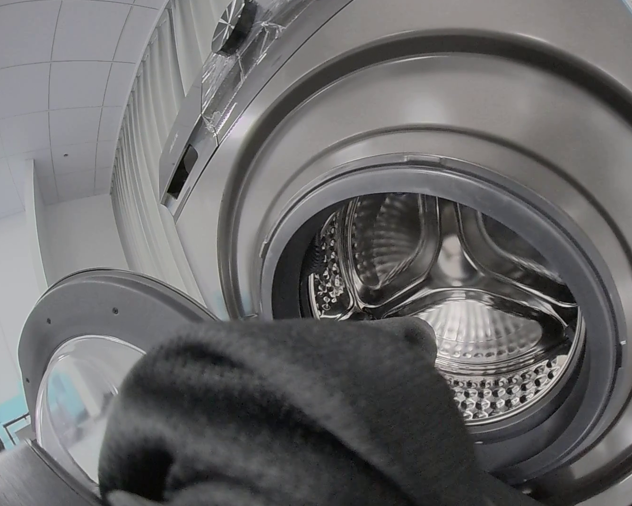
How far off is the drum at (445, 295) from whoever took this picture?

41.6 cm

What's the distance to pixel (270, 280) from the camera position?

24.5 cm

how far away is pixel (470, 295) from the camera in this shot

38.2 cm

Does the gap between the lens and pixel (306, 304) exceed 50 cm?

nope

